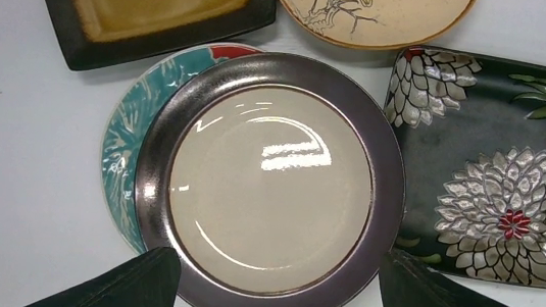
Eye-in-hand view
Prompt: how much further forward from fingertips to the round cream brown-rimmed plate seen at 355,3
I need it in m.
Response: Something like 0.294 m.

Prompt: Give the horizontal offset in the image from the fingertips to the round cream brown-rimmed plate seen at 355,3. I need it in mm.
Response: 62 mm right, approximately.

